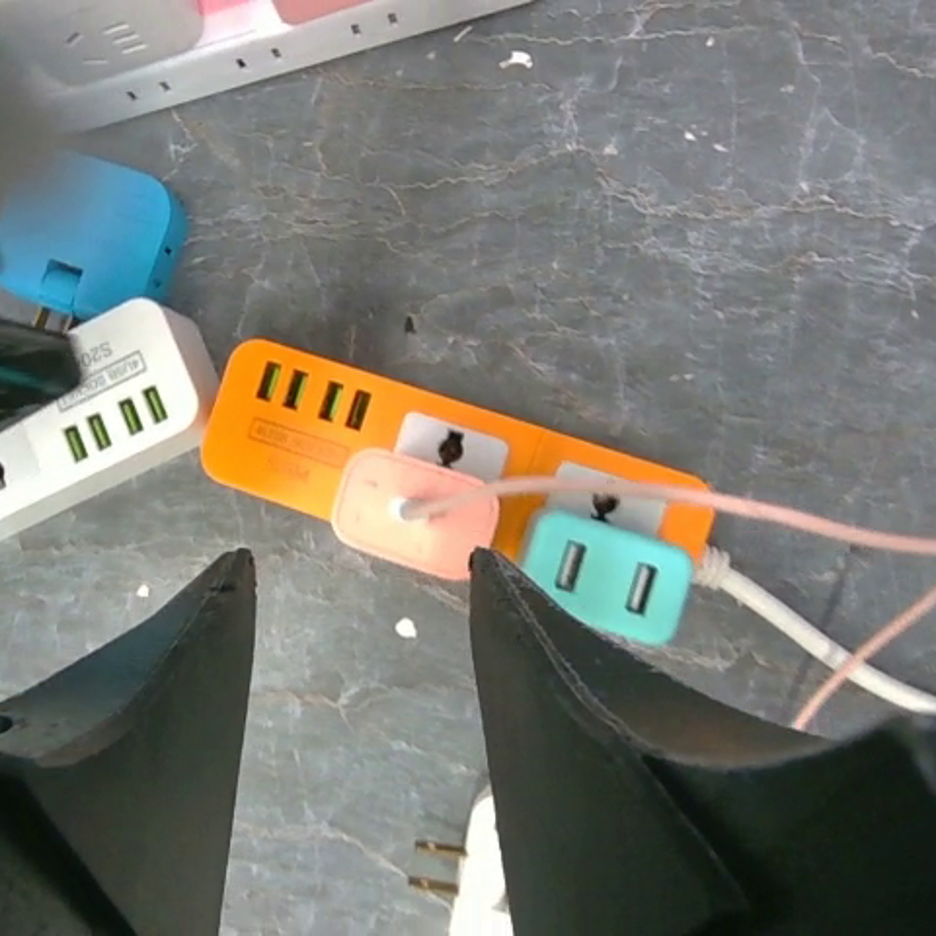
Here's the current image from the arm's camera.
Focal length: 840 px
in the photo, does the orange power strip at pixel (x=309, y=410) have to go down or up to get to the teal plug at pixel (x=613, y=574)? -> Down.
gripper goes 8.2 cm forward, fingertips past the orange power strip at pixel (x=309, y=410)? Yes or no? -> No.
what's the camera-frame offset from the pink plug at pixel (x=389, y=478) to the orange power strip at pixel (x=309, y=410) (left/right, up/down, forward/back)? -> 2.4 cm left, 2.1 cm up, 5.0 cm forward.
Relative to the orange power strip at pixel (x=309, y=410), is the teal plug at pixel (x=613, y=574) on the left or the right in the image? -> Right.
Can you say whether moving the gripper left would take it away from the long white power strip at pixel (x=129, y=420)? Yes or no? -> No.
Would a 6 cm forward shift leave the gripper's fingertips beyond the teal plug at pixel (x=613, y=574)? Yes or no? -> Yes.
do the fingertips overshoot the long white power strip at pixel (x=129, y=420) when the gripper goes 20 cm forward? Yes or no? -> Yes.
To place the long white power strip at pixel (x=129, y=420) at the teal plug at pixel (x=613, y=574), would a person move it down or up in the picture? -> Down.
